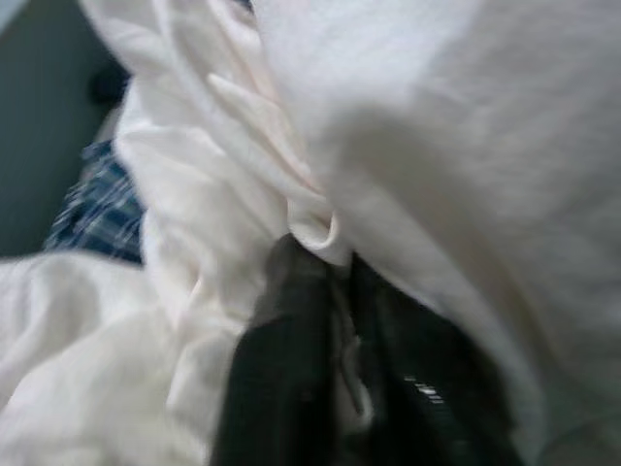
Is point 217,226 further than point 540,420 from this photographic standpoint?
Yes

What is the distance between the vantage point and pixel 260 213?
92mm

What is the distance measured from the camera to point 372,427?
61 millimetres

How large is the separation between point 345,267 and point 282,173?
0.92 inches

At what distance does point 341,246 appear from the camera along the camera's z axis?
0.069 meters

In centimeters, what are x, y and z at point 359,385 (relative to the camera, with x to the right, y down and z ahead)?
(0.7, 2.4, 6.2)

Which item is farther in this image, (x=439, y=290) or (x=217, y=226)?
(x=217, y=226)

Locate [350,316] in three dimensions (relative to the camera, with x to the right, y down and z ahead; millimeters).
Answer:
(6, 14, 68)

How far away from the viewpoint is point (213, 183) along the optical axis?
9.7 cm

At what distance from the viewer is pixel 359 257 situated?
0.228 feet

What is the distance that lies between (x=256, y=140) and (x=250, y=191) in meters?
0.014

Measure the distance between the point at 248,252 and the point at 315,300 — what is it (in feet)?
0.100

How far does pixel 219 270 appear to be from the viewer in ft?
0.282

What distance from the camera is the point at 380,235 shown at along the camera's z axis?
0.063 m

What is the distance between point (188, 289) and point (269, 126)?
0.041 meters

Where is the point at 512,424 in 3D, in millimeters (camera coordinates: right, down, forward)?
(30, 29, 60)

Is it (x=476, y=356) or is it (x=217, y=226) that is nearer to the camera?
(x=476, y=356)

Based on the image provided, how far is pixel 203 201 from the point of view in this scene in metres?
0.095

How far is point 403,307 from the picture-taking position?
0.201 ft

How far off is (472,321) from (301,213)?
0.118 ft
